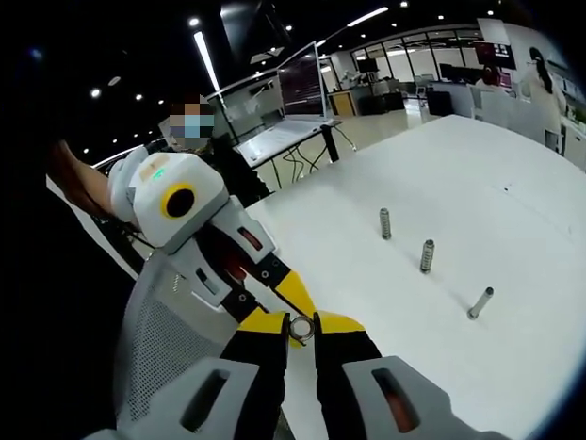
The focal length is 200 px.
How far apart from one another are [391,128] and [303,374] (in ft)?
11.999

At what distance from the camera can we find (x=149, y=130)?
425.7 cm

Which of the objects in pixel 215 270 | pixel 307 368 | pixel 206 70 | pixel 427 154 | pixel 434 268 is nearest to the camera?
pixel 215 270

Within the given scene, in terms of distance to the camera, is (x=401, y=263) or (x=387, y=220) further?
(x=387, y=220)

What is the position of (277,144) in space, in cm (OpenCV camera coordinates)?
(-4.4, -21.1, 53.0)

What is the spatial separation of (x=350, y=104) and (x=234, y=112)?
3.277 m

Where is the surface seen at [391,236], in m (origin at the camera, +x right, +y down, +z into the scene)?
(0.168, 0.027, 0.311)

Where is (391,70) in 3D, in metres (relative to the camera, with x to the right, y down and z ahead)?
(2.579, -4.043, 3.722)

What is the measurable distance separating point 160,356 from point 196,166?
0.233 meters

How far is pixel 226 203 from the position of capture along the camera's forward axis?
16.8 cm

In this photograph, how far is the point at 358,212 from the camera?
397 millimetres

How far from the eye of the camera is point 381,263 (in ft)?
0.922

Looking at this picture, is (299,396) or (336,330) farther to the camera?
(299,396)

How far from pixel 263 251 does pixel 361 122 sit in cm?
440.7

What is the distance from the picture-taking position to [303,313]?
13.6cm

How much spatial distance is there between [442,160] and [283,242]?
488mm

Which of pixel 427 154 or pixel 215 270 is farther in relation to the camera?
pixel 427 154

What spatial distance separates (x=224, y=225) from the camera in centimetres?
16.2

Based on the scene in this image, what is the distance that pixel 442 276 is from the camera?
0.707 ft

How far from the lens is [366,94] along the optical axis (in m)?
3.995

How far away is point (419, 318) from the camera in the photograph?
18.9cm

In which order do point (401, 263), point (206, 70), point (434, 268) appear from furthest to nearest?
point (206, 70) > point (401, 263) > point (434, 268)

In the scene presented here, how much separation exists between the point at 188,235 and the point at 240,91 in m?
6.174
